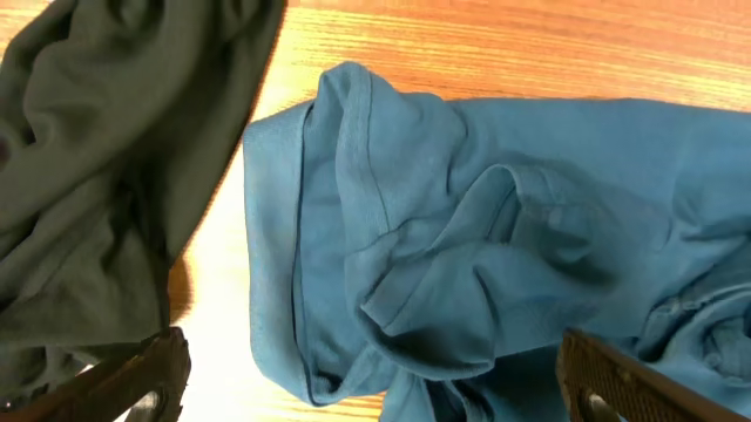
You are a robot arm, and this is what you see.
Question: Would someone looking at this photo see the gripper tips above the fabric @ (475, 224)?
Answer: no

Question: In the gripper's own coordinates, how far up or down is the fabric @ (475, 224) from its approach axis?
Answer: down: 4.0 cm

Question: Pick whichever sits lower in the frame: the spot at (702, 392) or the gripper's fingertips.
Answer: the spot at (702, 392)

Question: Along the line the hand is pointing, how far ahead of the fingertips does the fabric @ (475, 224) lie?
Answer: 14.0 cm

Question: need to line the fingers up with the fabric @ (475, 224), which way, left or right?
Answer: right

